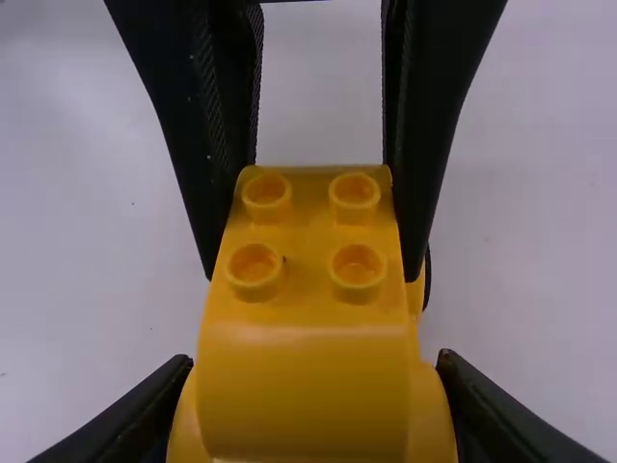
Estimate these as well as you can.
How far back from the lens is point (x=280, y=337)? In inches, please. 2.4 in
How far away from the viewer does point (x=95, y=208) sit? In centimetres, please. 15.4 cm
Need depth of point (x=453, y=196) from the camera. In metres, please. 0.151 m
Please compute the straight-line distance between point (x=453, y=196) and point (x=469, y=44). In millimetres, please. 99 mm
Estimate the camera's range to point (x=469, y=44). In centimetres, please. 5.8 cm
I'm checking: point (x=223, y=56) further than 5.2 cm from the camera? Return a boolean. true
